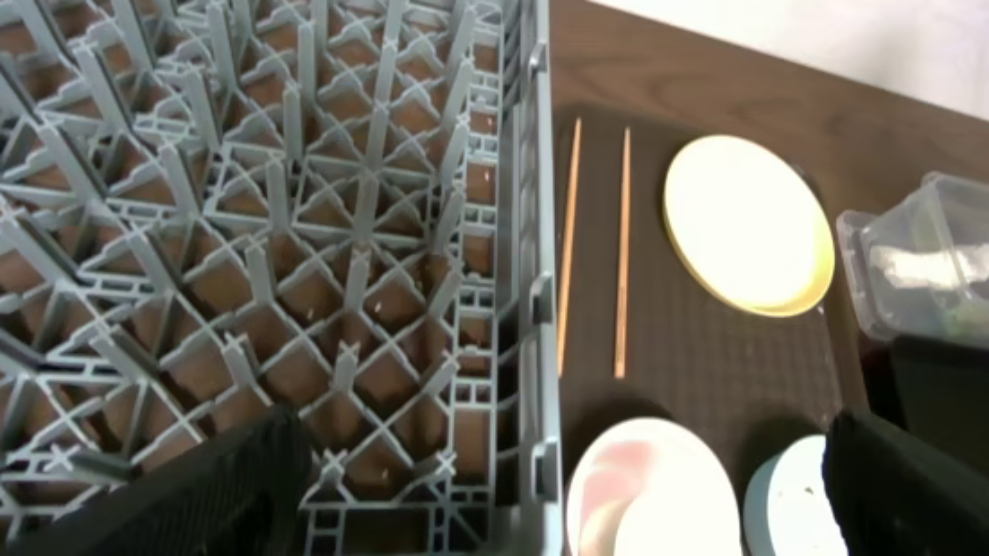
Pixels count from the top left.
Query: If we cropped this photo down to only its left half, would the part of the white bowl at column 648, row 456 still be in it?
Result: No.
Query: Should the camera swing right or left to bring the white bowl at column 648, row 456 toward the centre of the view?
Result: Right.
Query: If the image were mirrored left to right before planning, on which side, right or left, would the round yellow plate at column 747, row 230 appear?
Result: Left.
